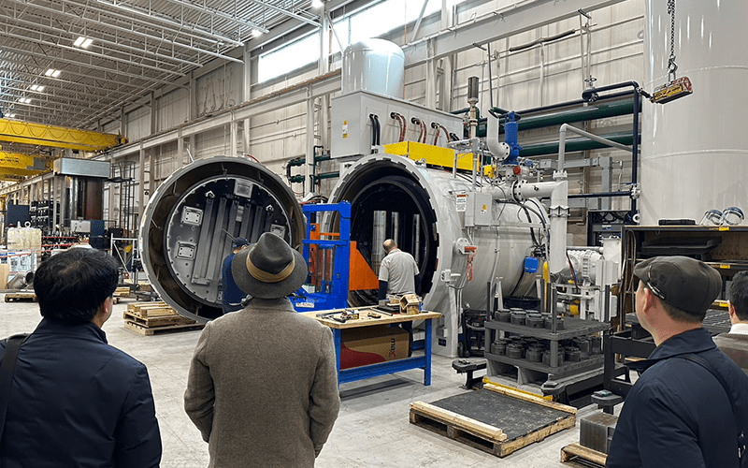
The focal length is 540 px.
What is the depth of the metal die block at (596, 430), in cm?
325.6
